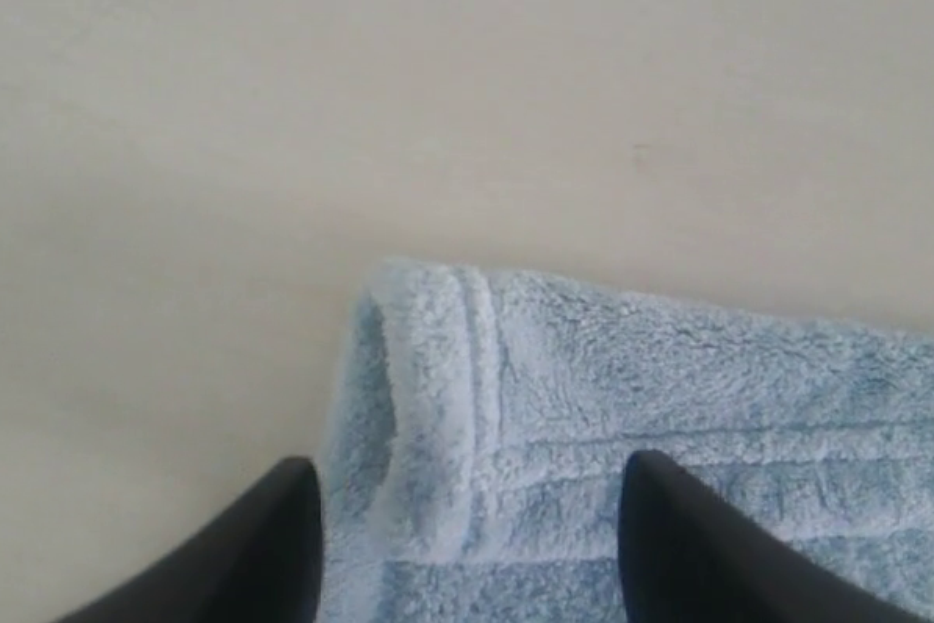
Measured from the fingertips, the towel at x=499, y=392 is 4 cm away.
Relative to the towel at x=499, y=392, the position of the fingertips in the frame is lower.
